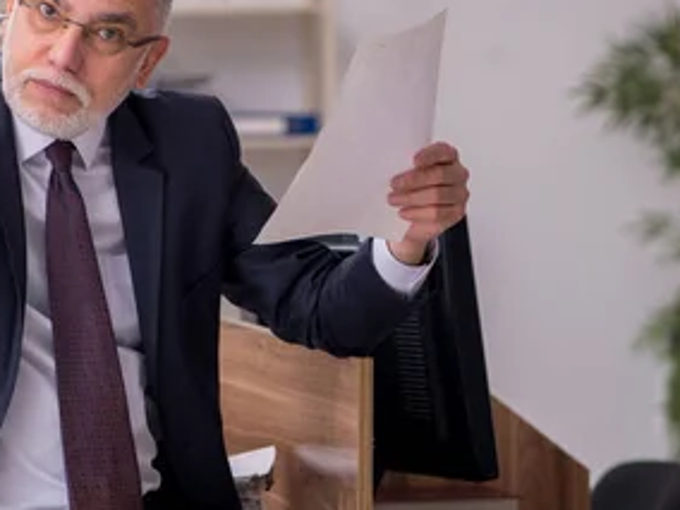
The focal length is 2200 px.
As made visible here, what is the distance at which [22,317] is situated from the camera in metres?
2.55

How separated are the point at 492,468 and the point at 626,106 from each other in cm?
483

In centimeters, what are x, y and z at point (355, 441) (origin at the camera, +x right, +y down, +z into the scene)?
(2, 23, 270)

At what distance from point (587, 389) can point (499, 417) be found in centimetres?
483

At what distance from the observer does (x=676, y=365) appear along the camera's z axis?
772 centimetres

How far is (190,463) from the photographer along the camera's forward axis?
270 cm

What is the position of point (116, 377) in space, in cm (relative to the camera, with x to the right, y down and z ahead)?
(-27, 14, 260)

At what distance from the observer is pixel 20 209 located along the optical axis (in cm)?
259

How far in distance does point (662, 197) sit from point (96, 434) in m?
5.70

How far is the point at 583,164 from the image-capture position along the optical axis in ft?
26.2

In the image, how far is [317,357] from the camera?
9.33 feet

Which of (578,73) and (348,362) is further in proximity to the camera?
(578,73)

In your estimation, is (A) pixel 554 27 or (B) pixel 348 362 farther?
(A) pixel 554 27

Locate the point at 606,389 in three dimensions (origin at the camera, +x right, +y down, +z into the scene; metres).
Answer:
(0.98, 0.49, 8.09)

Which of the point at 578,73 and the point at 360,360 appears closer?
the point at 360,360

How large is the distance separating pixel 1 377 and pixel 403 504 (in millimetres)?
754

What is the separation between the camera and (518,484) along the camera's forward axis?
3.29m

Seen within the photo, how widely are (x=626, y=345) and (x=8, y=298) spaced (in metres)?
5.73

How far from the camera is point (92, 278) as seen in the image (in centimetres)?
262

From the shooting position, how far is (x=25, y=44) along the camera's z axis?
8.32ft

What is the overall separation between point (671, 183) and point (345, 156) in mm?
5674
